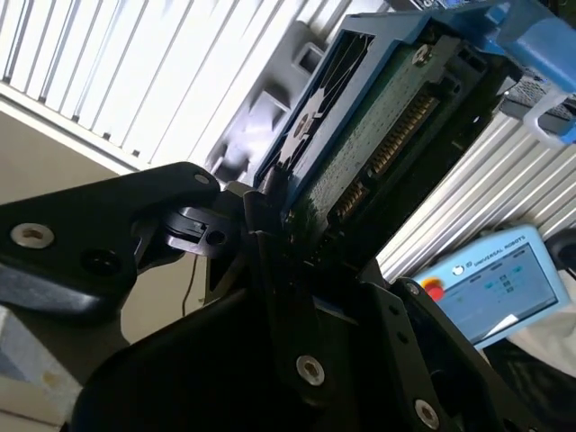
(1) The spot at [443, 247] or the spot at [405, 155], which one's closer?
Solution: spot at [405, 155]
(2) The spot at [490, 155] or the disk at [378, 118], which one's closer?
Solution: disk at [378, 118]
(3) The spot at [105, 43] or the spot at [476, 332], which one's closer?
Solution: spot at [105, 43]
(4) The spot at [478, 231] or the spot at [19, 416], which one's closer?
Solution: spot at [478, 231]
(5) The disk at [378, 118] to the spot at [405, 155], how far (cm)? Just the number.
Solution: 1.6
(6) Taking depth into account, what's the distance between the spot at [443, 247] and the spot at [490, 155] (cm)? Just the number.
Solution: 15.6
